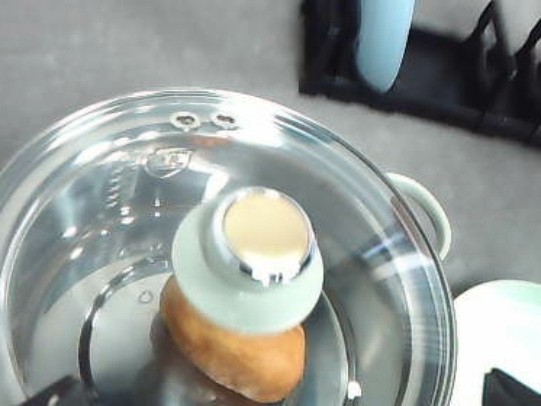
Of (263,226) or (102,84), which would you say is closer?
(263,226)

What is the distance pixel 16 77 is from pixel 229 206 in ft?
1.06

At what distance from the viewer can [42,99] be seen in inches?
20.83

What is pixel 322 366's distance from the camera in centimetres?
42.5

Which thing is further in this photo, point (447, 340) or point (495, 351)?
point (495, 351)

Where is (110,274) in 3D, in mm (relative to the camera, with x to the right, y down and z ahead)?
(-99, 45, 411)

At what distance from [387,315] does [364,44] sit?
10.06 inches

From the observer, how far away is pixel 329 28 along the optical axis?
1.848 ft

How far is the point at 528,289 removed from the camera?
1.760 feet

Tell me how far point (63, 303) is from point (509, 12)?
2.070 feet

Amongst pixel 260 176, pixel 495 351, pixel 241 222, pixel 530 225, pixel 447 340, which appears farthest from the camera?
pixel 530 225

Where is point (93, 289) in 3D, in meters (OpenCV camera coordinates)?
(-0.107, 0.053, 0.403)

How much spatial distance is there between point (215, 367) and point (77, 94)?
279 mm

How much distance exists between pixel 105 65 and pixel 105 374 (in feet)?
0.93

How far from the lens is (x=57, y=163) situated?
1.111ft

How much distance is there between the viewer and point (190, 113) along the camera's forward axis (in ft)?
1.21

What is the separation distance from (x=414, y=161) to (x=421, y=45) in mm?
147

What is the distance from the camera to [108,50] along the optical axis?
1.895 feet

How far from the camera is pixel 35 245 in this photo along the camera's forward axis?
341mm

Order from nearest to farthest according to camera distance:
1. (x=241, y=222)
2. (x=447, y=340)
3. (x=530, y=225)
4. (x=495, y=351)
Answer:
1. (x=241, y=222)
2. (x=447, y=340)
3. (x=495, y=351)
4. (x=530, y=225)

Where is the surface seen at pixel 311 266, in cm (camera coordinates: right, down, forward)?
(1.9, 2.9, 30.3)

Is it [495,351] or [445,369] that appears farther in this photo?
[495,351]

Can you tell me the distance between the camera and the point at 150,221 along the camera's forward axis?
0.42 meters
